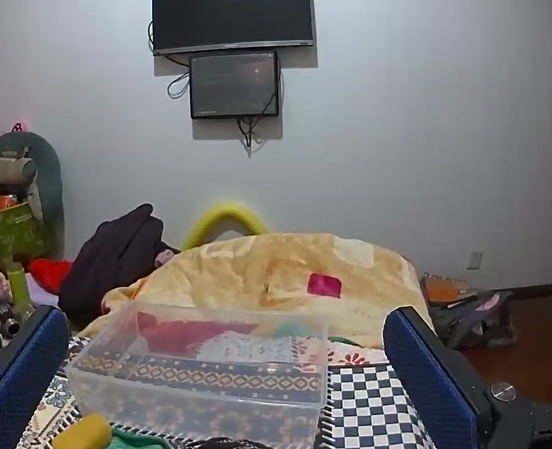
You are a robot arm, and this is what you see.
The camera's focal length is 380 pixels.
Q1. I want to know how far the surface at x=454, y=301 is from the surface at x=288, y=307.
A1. 1.00 metres

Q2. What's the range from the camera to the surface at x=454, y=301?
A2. 1.46 metres

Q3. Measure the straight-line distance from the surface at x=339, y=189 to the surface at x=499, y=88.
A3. 0.99 metres

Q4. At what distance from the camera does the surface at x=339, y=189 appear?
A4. 1.72 metres

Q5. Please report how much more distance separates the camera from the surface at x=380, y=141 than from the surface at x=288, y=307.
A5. 0.85 metres

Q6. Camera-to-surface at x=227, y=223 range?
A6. 1.77 metres

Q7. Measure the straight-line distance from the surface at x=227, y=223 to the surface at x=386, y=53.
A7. 1.10 metres

